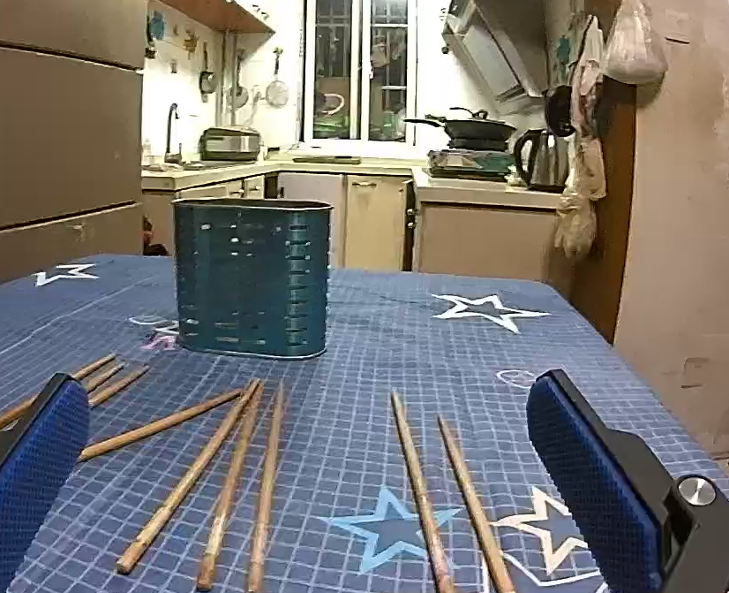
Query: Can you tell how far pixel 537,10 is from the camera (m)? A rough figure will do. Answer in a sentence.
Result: Pixel 537,10 has a depth from the camera of 2.02 m.
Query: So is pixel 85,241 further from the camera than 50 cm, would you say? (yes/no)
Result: Yes.
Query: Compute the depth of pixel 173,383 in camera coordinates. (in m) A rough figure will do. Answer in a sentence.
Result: The distance from the camera to pixel 173,383 is 0.43 m.
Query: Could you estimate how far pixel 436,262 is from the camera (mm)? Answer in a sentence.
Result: Pixel 436,262 lies at roughly 1697 mm from the camera.
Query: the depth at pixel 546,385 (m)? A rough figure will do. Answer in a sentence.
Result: Pixel 546,385 has a depth from the camera of 0.11 m.
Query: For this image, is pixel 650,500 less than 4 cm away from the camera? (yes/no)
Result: No.
